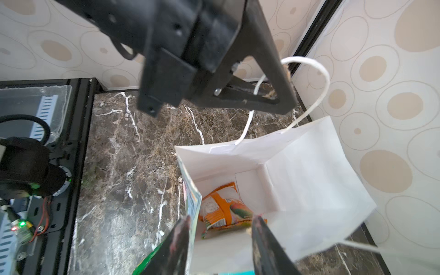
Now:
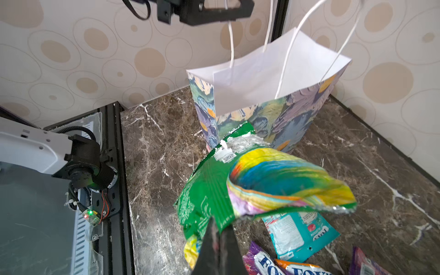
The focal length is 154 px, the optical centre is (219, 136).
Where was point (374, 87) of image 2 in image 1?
[371, 168]
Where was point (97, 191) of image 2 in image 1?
[39, 197]
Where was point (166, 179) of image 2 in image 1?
[127, 201]
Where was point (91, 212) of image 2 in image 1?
[23, 223]
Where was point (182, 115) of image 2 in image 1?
[168, 124]
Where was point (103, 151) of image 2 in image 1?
[60, 143]
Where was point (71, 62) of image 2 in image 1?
[37, 18]
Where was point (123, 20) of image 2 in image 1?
out of view
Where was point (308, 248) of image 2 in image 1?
out of view
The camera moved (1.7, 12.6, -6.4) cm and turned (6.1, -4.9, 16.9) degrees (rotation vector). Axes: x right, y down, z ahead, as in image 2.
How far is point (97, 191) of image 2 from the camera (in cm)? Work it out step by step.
Same point in image 1: (39, 197)
Lens distortion: small
Corrected for the turn = (39, 197) rotated by (-6.1, 4.9, -16.9) degrees = (83, 258)
Shift in y = 258 - 191 = 67 px
Pixels from centre = 258 - 136 = 122 px
Depth = (focal length * move down - pixels from centre * move ahead) / shift = (154 * 12.6 - 122 * (-6.4)) / 67 = (1940.4 - (-780.8)) / 67 = 2721.2 / 67 = 40.6 cm
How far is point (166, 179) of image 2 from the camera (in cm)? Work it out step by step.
Same point in image 1: (127, 201)
Lens distortion: small
Corrected for the turn = (127, 201) rotated by (-6.1, 4.9, -16.9) degrees = (164, 241)
Shift in y = 241 - 179 = 62 px
Pixels from centre = 241 - 136 = 105 px
Depth = (focal length * move down - pixels from centre * move ahead) / shift = (154 * 12.6 - 105 * (-6.4)) / 62 = (1940.4 - (-672)) / 62 = 2612.4 / 62 = 42.1 cm
